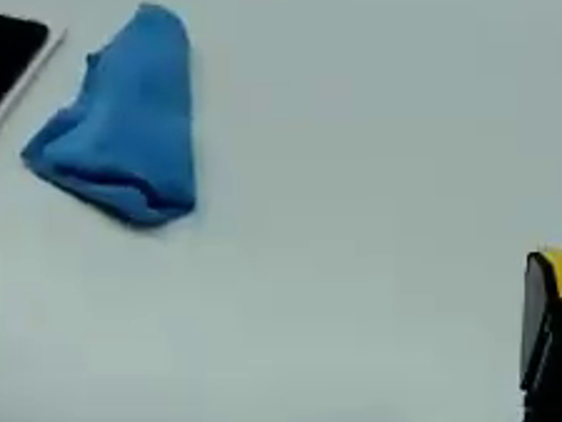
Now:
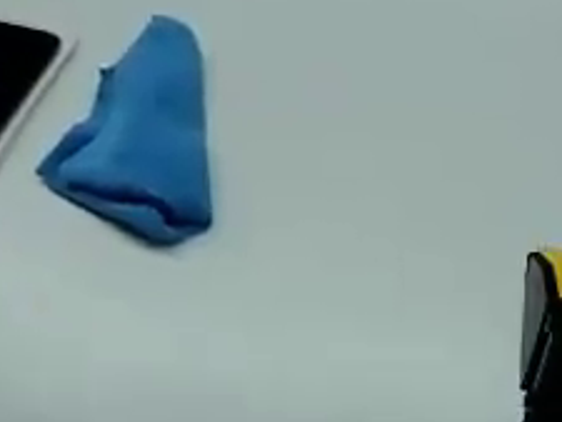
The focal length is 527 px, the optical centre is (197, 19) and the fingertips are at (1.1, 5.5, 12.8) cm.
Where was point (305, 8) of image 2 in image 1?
[297, 1]
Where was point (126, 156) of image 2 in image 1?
[111, 141]
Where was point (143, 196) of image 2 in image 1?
[127, 177]
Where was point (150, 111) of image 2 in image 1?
[136, 98]
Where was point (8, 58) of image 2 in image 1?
out of view
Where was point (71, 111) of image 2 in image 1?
[57, 97]
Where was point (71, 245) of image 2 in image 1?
[55, 231]
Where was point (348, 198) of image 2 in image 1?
[339, 186]
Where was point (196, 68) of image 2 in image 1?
[183, 55]
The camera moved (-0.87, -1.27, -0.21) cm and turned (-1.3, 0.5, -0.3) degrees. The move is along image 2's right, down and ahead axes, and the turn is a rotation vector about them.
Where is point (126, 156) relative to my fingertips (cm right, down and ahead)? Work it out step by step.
Same point in image 1: (111, 141)
Lens distortion: small
Corrected for the turn = (111, 141) rotated by (1.3, -0.5, 0.3) degrees = (106, 128)
Parallax in y = 128 − 156 = -28 px
Pixels from centre = 128 − 19 = 109 px
Depth = (focal length × move down − pixels from centre × move ahead) ÷ parallax = (527 × (-1.27) − 109 × (-0.21)) ÷ (-28) = (-669.29 − (-22.89)) ÷ (-28) = -646.4 ÷ (-28) = 23.1 cm
Right of the camera ≈ -3.2 cm
Down from the camera ≈ 6.2 cm
Offset = (right, down, depth) − fingertips = (-3.2, 6.2, 23.1) − (1.1, 5.5, 12.8) = (-4.3, 0.7, 10.3) cm
Between the fingers? no
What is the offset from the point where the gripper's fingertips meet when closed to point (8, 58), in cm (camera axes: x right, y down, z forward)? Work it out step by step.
Same point in image 1: out of view, so can't triangulate
Depth ≈ 30.6 cm
Right of the camera ≈ -11.5 cm
Down from the camera ≈ 2.4 cm
Offset = (right, down, depth) − fingertips = (-11.5, 2.4, 30.6) − (1.1, 5.5, 12.8) = (-12.6, -3.1, 17.8) cm
Between the fingers? no
